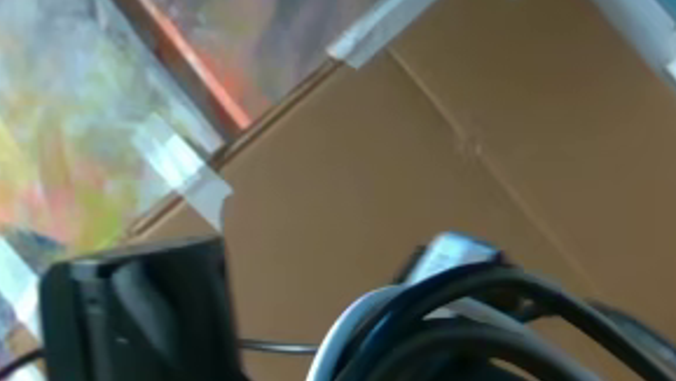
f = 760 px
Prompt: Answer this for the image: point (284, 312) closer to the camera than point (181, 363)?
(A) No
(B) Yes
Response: (A) No

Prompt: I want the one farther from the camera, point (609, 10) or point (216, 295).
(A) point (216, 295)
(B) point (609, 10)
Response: (B) point (609, 10)

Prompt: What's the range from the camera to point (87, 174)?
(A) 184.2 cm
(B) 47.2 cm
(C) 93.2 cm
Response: (C) 93.2 cm

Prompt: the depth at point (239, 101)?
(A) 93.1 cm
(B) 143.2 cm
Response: (A) 93.1 cm

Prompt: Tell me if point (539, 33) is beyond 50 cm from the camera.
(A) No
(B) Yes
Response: (B) Yes

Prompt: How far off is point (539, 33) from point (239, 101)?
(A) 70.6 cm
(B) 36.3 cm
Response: (B) 36.3 cm

